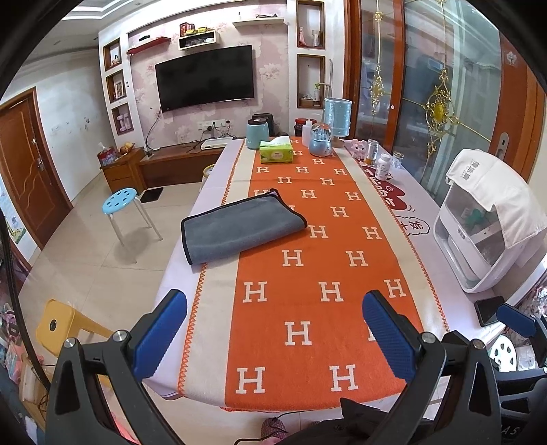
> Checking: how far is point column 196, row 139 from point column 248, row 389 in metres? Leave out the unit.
2.59
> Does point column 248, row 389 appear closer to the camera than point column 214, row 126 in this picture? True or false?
True
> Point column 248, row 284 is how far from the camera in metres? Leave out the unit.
0.41
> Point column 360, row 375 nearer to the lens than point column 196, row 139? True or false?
True
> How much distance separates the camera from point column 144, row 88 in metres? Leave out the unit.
1.71
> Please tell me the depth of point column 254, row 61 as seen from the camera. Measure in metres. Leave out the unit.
1.68
